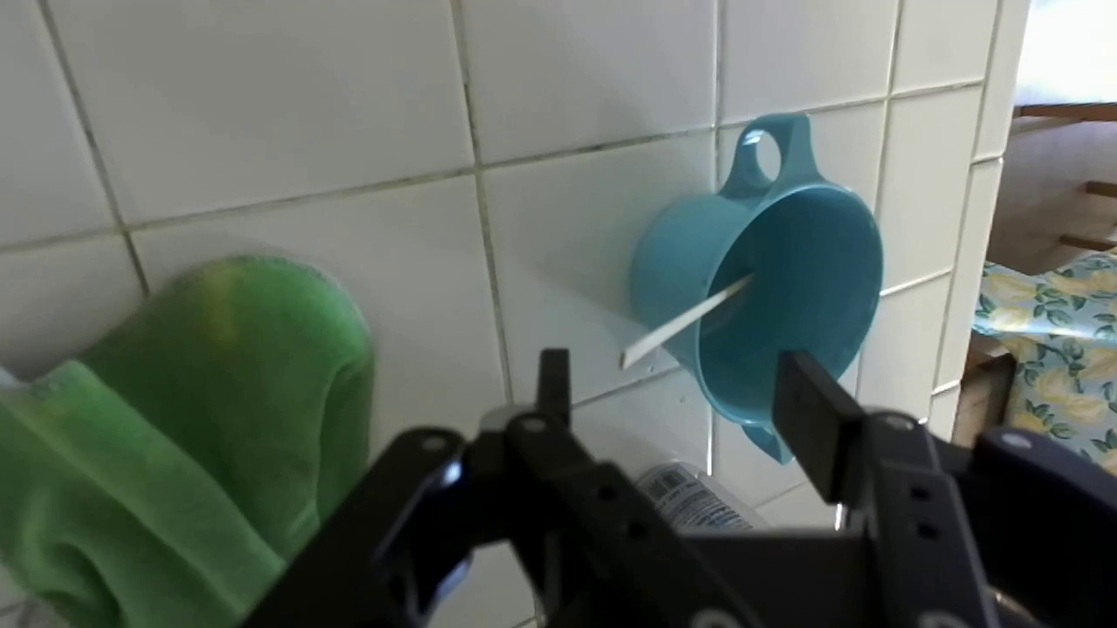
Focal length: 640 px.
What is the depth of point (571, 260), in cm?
26.4
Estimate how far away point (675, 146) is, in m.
0.270
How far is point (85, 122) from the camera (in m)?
0.176
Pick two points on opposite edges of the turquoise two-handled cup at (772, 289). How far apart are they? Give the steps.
Physical span ~ 9.1 cm
Opposite edges: (689, 372), (862, 200)
Span in pixels = sqrt((862 - 689)**2 + (372 - 200)**2) = 244 px
